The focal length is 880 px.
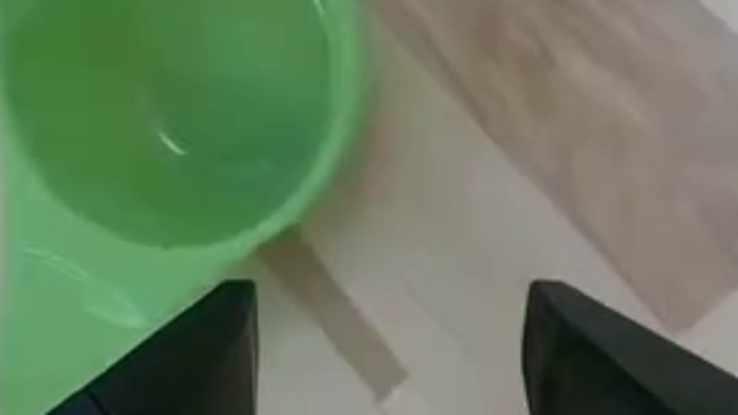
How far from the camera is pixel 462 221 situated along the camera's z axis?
17.7 cm

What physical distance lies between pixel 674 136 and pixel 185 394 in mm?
118

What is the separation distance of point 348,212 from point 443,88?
0.03 metres

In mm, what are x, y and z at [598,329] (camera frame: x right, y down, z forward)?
(23, 12, 92)

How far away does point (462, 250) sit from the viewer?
0.18 meters

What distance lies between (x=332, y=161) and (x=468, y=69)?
3.9 centimetres

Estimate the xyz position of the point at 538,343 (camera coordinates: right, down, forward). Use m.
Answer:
(0.019, 0.015, 0.102)

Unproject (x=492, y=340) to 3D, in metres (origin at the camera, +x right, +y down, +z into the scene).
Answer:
(0.023, 0.025, 0.173)

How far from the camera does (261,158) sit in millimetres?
190

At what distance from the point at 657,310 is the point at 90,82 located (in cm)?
12.1

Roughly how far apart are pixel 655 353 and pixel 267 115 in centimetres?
11.9

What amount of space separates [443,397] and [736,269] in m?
0.06

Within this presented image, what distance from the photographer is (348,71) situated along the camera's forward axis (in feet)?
0.53

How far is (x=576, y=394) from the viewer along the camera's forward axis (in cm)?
9.1

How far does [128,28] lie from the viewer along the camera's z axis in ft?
0.61

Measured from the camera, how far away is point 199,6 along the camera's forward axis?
189 mm

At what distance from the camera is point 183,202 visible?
18.5cm

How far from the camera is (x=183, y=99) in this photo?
19.5cm
